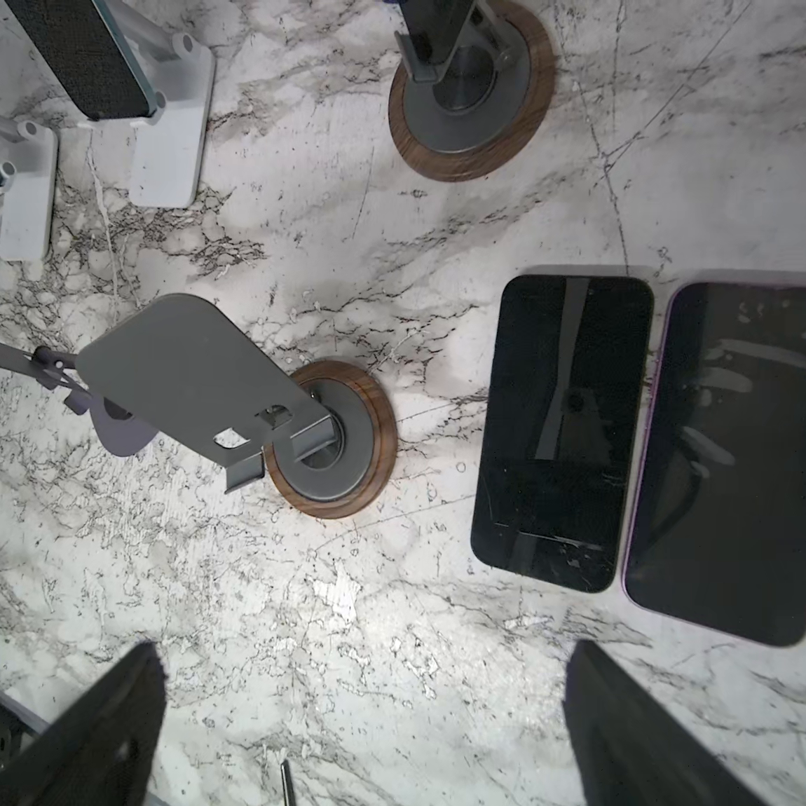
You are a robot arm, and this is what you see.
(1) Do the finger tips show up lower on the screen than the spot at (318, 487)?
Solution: yes
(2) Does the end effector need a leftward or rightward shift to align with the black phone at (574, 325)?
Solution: right
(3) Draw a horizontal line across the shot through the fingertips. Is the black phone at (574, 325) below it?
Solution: no
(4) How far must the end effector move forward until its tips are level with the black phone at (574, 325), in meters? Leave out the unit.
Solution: 0.172
